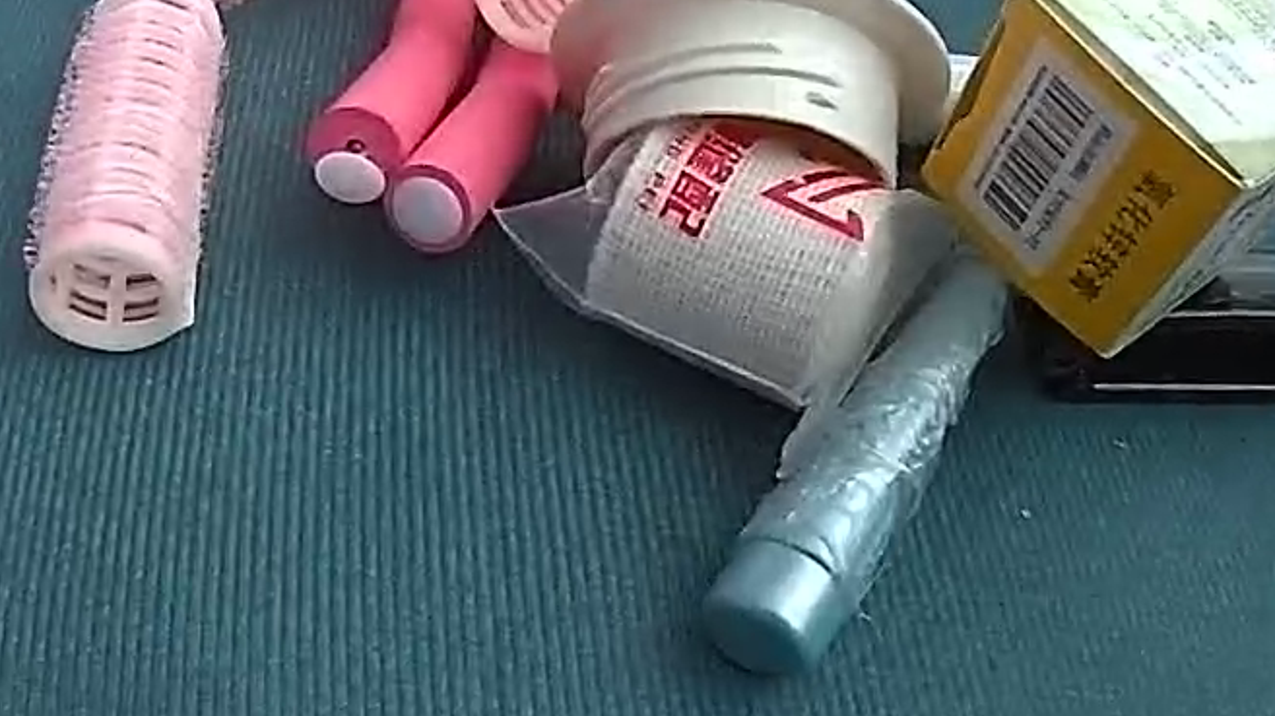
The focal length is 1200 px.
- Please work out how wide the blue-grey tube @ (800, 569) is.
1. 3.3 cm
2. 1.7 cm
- 2. 1.7 cm
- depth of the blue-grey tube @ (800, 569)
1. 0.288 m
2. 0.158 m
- 2. 0.158 m
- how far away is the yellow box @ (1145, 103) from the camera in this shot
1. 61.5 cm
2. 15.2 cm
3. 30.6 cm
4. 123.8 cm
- 2. 15.2 cm
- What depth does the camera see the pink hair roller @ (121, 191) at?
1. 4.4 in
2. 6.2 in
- 2. 6.2 in
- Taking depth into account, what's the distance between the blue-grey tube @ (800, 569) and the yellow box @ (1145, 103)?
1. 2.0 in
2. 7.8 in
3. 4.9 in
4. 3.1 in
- 4. 3.1 in
